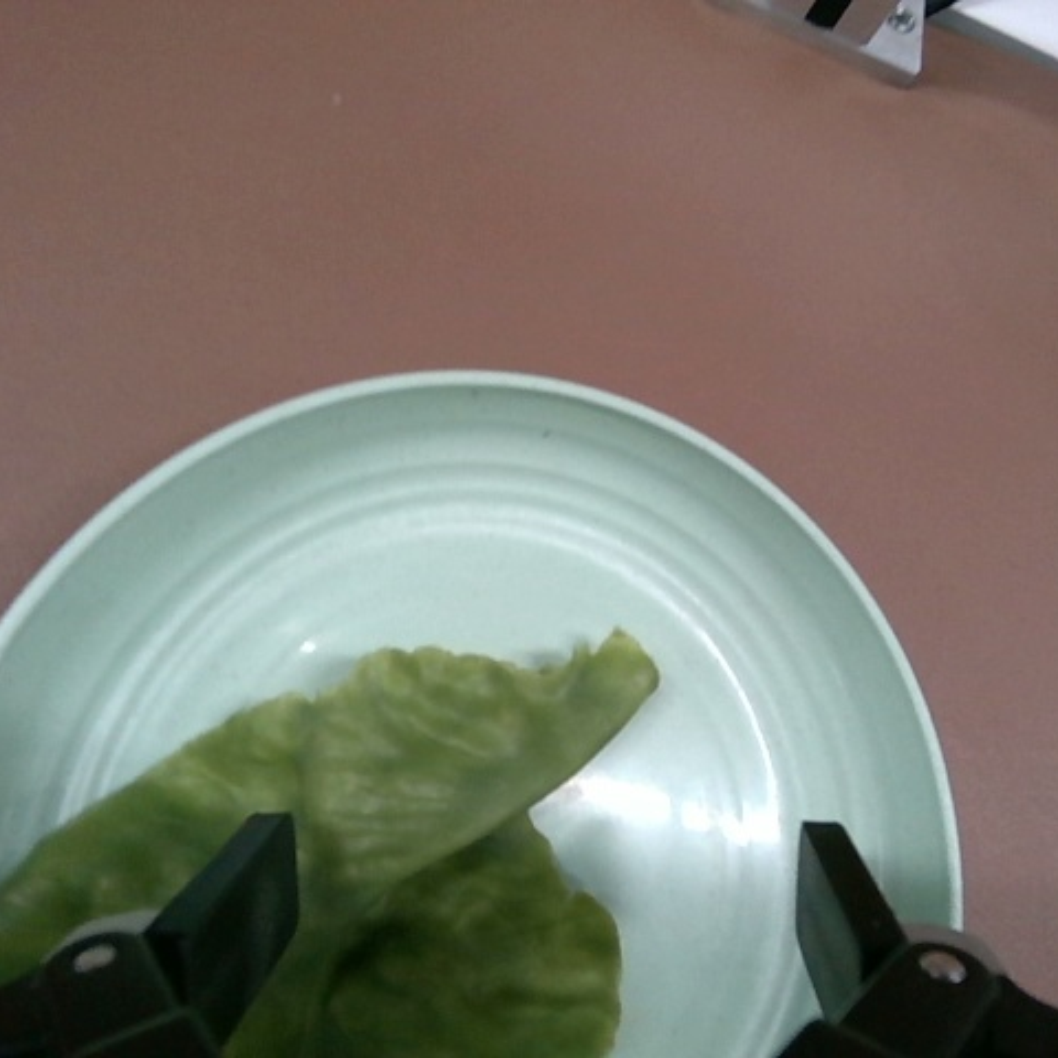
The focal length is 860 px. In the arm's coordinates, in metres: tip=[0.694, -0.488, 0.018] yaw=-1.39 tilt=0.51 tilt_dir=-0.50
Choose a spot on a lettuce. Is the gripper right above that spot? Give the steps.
Lettuce: pixel (400, 847)
Spot straight below the gripper: (544, 860)
Error right in the picture ≈ -0.029 m
Error up in the picture ≈ 0.003 m
Picture right, in the arm's axes = (cos(yaw), sin(yaw)) = (cos(-1.39), sin(-1.39)) = (0.180, -0.984)
Picture up, in the arm's axes = (-sin(yaw), cos(yaw)) = (0.984, 0.180)
Move = error right · picture right + error up · picture up = -0.029 · (0.180, -0.984) + 0.003 · (0.984, 0.180) = (-0.002, 0.029) m
Goal = tip + move = (0.694, -0.488) + (-0.002, 0.029) = (0.692, -0.459) m
Length of the move = √((-0.002)² + 0.029²) = 0.029 m
Lined up (within 0.02 m)? 0.029 ≥ 0.02, so no
